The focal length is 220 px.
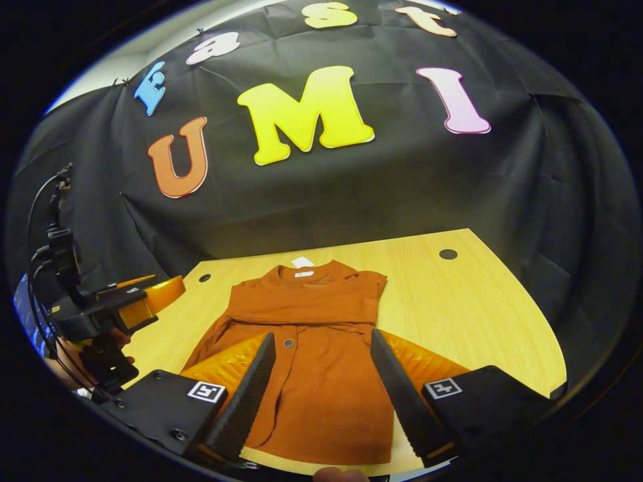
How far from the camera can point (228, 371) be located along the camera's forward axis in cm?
8.6

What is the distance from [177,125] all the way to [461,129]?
0.954 m

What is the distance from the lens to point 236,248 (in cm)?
80.2

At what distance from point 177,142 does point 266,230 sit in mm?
511

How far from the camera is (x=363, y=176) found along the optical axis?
24.40 inches

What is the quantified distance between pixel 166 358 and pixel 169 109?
922mm

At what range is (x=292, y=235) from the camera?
76.5 cm

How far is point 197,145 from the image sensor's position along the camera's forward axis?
57.9 centimetres

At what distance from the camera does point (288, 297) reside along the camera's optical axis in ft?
1.744

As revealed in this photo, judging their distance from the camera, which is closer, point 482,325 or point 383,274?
point 482,325

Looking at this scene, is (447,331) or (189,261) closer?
(447,331)

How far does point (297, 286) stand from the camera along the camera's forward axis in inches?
23.39

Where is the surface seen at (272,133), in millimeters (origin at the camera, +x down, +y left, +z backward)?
(-374, 149, -573)

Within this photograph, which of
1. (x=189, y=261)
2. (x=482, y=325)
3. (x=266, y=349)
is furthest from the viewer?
(x=189, y=261)

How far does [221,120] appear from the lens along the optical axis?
55.0 cm

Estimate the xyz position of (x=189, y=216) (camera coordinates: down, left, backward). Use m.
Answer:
(-0.106, 0.487, -0.690)

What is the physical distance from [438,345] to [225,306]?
0.578 metres

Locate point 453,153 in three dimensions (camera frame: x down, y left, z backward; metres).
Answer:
(-0.320, -0.421, -0.542)

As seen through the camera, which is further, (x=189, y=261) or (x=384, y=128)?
(x=189, y=261)

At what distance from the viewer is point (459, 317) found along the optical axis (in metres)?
0.376

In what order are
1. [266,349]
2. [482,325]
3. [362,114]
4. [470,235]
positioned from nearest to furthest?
[266,349], [482,325], [362,114], [470,235]

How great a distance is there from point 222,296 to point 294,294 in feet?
0.888

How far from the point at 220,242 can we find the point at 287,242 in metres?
0.271
